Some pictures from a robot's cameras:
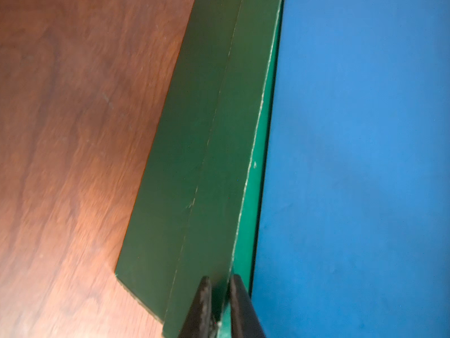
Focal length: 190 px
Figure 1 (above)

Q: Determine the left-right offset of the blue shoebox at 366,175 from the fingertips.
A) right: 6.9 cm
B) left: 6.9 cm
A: A) right: 6.9 cm
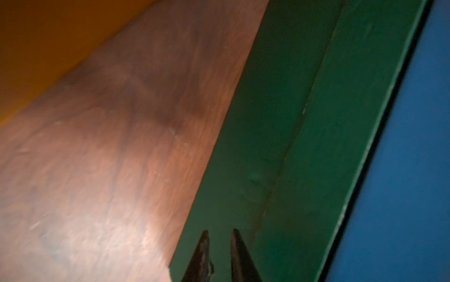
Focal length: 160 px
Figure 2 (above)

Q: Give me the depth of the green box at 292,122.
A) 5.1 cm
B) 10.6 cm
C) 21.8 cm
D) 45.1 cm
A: B) 10.6 cm
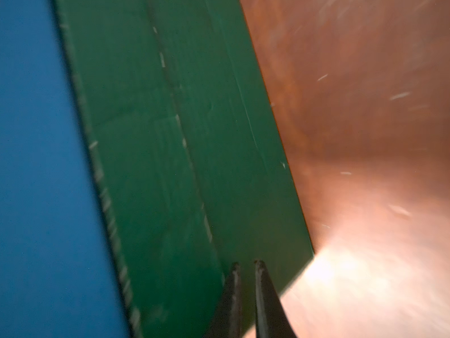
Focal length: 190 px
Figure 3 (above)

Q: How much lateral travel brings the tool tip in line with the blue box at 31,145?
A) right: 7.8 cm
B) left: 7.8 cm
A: B) left: 7.8 cm
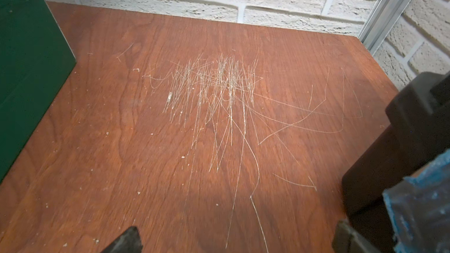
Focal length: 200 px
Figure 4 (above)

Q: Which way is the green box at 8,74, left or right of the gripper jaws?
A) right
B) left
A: B) left
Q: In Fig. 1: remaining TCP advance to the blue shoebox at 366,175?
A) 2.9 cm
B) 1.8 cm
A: B) 1.8 cm
